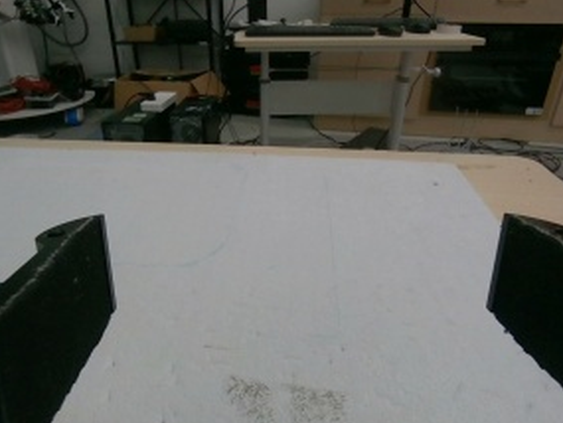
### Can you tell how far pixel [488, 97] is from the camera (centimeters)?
241.7 centimeters

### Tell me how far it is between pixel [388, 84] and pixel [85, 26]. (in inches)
95.9 inches

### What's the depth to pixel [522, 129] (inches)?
96.9 inches

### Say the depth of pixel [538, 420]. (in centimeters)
17.7 centimeters

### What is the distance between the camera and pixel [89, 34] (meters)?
3.102 meters

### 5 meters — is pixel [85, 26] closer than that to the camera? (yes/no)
yes

